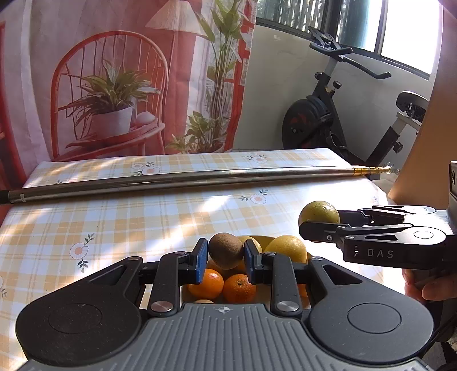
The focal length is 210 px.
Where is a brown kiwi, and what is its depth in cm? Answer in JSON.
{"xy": [226, 251], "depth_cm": 14.1}
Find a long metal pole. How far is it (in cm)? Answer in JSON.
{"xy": [172, 181], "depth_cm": 37.4}
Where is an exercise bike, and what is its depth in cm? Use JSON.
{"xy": [311, 124], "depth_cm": 120.3}
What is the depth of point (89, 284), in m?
0.064
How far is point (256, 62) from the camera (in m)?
1.253
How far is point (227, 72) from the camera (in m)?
0.860
